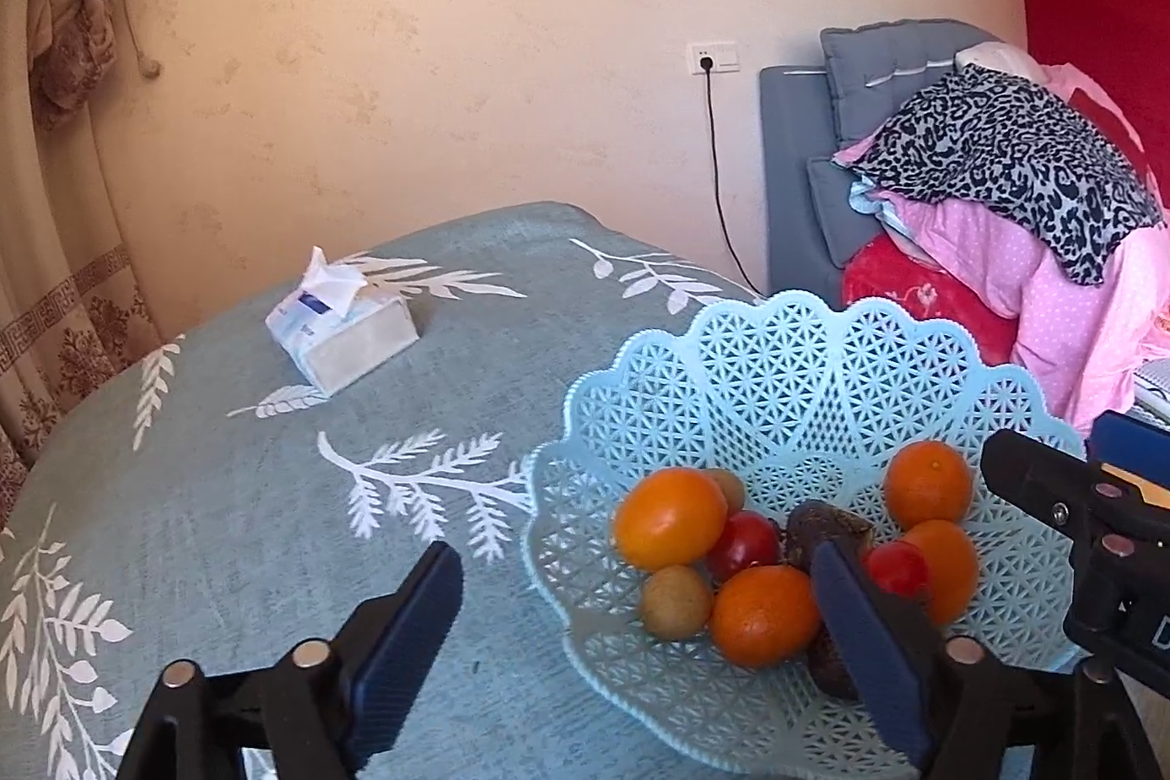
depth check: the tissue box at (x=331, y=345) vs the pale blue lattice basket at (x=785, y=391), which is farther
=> tissue box
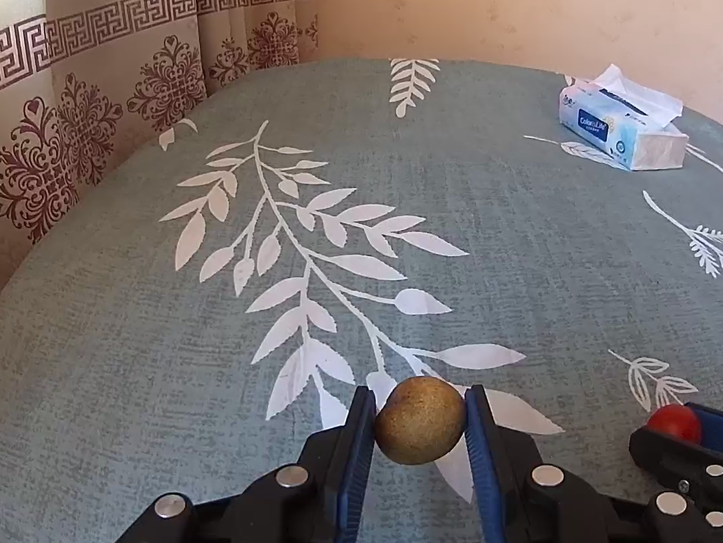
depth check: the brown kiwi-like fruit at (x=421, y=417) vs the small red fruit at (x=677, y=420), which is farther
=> small red fruit
